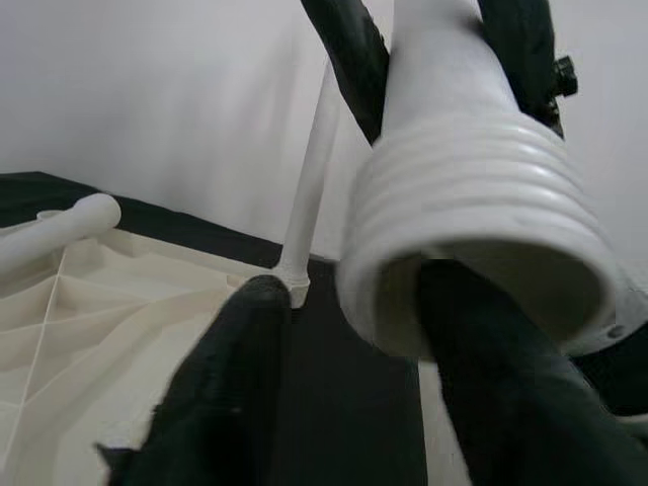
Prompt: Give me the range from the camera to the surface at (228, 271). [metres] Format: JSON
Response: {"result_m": 0.545}

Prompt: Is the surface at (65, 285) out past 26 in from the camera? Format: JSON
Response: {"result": false}

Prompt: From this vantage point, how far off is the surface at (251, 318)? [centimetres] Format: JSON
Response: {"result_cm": 7.6}

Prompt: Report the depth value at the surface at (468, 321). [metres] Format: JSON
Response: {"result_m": 0.069}

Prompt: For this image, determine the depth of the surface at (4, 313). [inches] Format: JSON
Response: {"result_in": 14.2}

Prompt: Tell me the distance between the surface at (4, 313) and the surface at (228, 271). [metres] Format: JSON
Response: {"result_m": 0.241}

